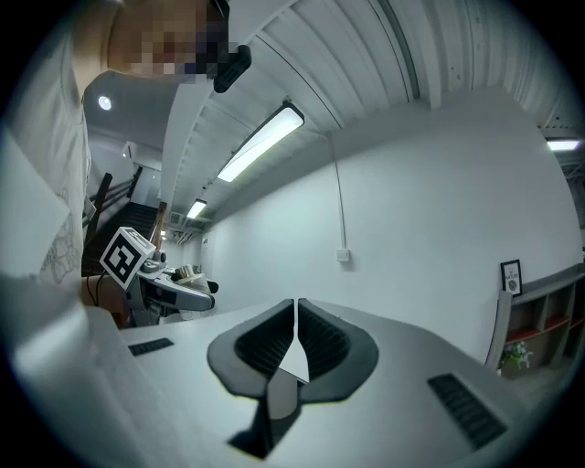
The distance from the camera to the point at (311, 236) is 117.9 centimetres.
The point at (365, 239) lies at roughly 87.4 centimetres from the camera.
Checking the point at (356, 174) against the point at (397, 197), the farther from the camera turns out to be the point at (356, 174).
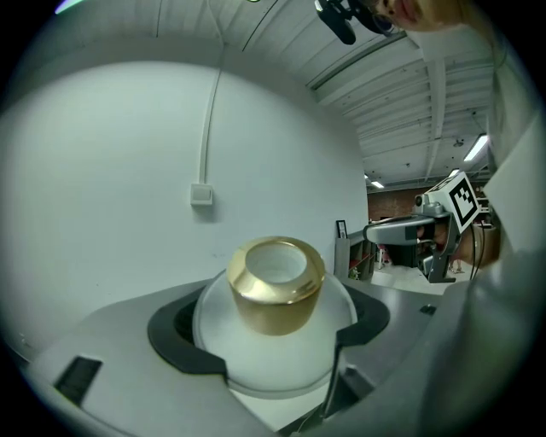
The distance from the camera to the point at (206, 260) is 50.2 centimetres.
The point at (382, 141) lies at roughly 178.0 centimetres from the camera.
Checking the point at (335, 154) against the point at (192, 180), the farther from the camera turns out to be the point at (335, 154).
